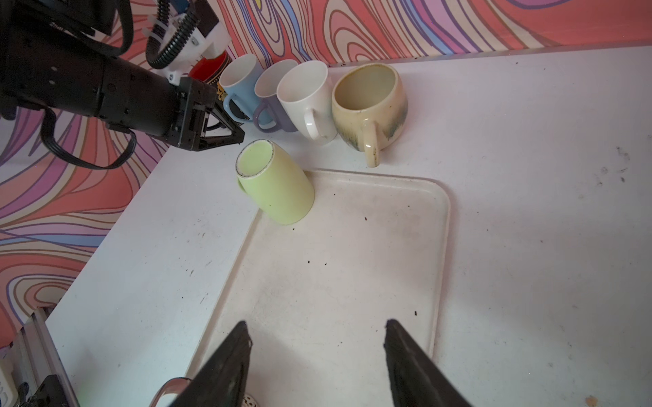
real length of the pale yellow cup @ x=272, y=178 in inches? Use a full sentence. -> Lengthwise, the pale yellow cup @ x=272, y=178 comes in at around 5 inches.
What's the minimum gripper opening that fits around the pale yellow cup @ x=272, y=178 in inches? Use a full sentence. -> In reality, the pale yellow cup @ x=272, y=178 is 3 inches wide.
Tell me how far into the scene the tray @ x=329, y=274 sits, measured from the camera. [inches] Use a full sentence. -> The distance between the lens and the tray @ x=329, y=274 is 11 inches.
How far back from the lens is the blue mug @ x=238, y=92 in inches? Use a full sentence. -> From the lens, the blue mug @ x=238, y=92 is about 16 inches away.
Tell me the distance from the viewpoint to the pale yellow cup @ x=272, y=178. [inches] Use a full sentence. -> Relative to the camera, the pale yellow cup @ x=272, y=178 sits at a depth of 11 inches.
